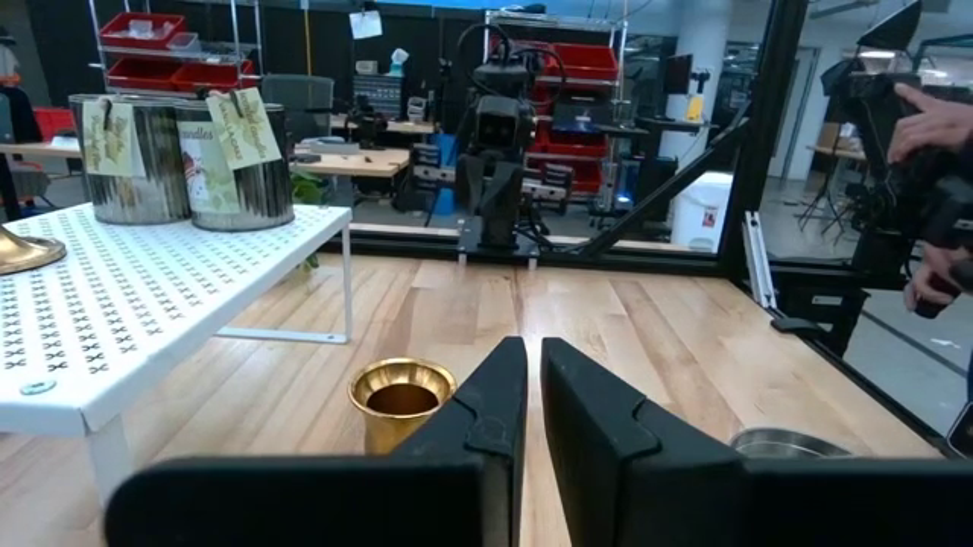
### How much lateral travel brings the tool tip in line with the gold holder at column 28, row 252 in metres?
left by 0.282m

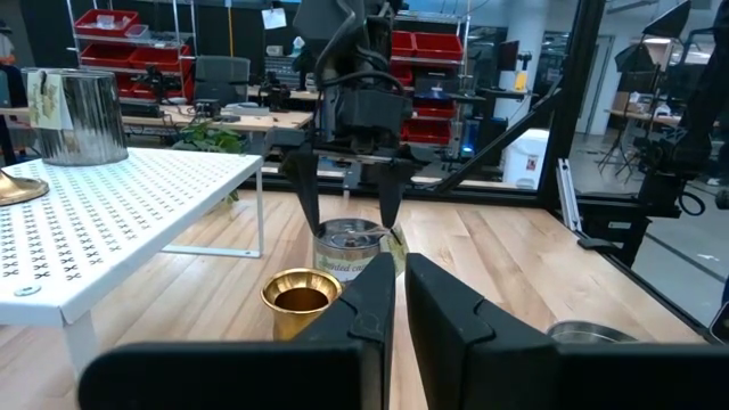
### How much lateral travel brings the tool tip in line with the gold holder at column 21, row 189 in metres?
left by 0.282m

